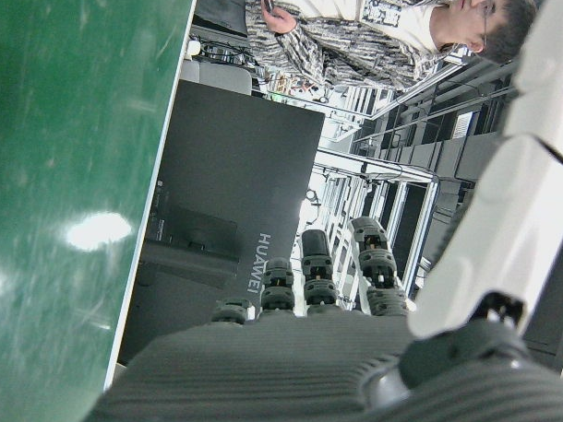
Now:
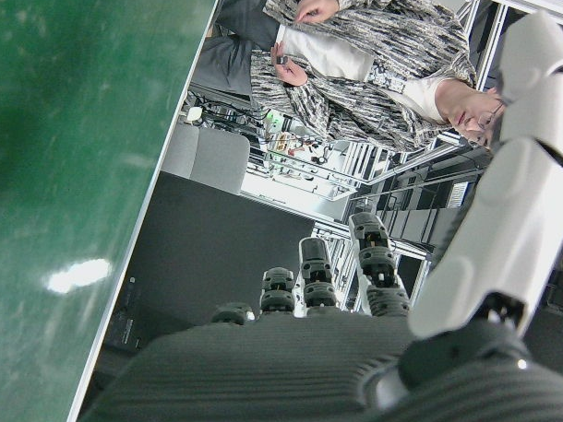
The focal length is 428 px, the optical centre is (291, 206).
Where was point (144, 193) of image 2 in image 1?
[183, 26]
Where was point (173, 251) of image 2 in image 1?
[195, 153]
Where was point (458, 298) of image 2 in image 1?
on the gripper
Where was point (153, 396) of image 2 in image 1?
on the gripper
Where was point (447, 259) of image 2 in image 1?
on the gripper
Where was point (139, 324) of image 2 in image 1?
[170, 223]
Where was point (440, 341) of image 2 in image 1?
on the gripper
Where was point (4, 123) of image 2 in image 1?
out of view
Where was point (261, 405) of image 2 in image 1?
on the gripper
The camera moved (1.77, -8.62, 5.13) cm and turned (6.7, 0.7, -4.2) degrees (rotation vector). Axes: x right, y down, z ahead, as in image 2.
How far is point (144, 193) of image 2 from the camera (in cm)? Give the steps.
Same point in image 1: (183, 26)
Lens distortion: small
Corrected for the turn = (183, 26) rotated by (-6.7, -0.7, 4.2) degrees = (193, 75)
Disparity in y = 75 − 193 = -118 px
Pixels from centre = 75 − 206 = -131 px
Depth = (focal length × move down − pixels from centre × move ahead) ÷ disparity = (428 × (-8.62) − (-131) × 5.13) ÷ (-118) = (-3689.36 − (-672.03)) ÷ (-118) = -3017.33 ÷ (-118) = 25.6 cm
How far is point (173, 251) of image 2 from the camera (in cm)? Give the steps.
Same point in image 1: (195, 153)
Lens distortion: small
Corrected for the turn = (195, 153) rotated by (-6.7, -0.7, 4.2) degrees = (193, 196)
Disparity in y = 196 − 251 = -55 px
Pixels from centre = 196 − 206 = -10 px
Depth = (focal length × move down − pixels from centre × move ahead) ÷ disparity = (428 × (-8.62) − (-10) × 5.13) ÷ (-55) = (-3689.36 − (-51.3)) ÷ (-55) = -3638.06 ÷ (-55) = 66.1 cm
